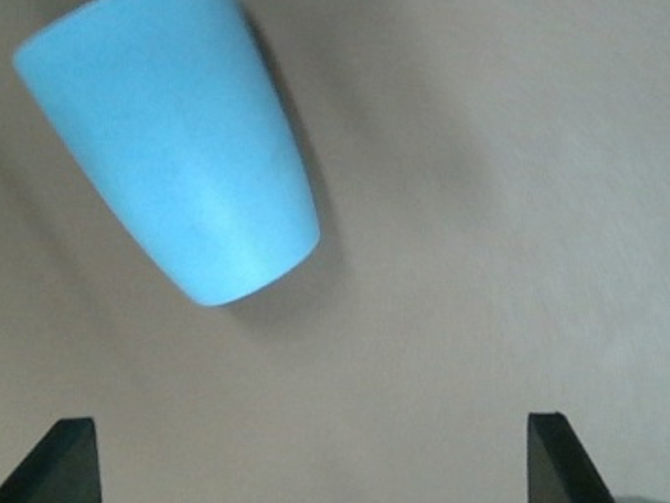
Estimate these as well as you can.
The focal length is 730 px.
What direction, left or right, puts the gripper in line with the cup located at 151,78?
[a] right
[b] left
b
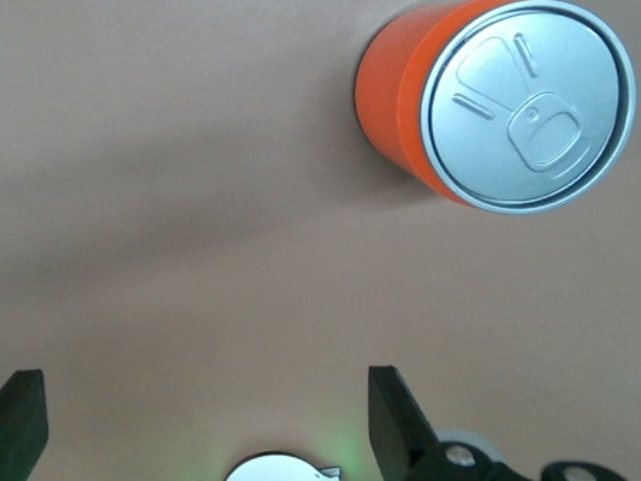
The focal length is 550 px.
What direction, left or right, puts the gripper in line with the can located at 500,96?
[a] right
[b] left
a
